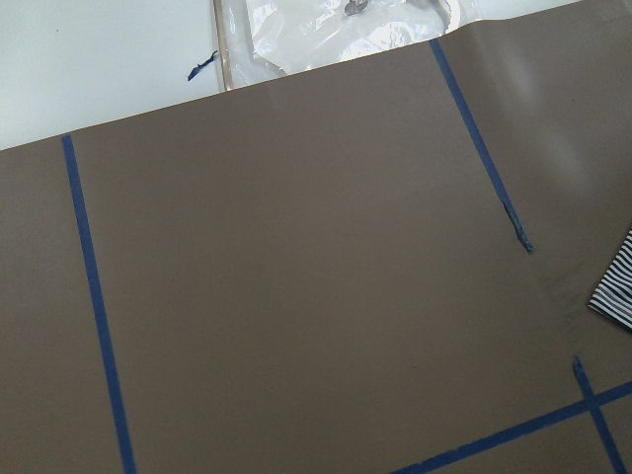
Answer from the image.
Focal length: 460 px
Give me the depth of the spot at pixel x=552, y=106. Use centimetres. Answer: Maybe 49.5 centimetres.
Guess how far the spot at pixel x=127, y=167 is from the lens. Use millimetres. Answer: It's roughly 456 millimetres from the lens.
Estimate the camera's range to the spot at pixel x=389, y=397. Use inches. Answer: Roughly 16.1 inches.
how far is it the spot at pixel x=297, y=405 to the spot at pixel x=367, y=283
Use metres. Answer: My estimate is 0.127 metres.
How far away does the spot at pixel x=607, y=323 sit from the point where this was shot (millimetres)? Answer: Close to 436 millimetres.
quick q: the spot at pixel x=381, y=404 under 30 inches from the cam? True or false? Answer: true
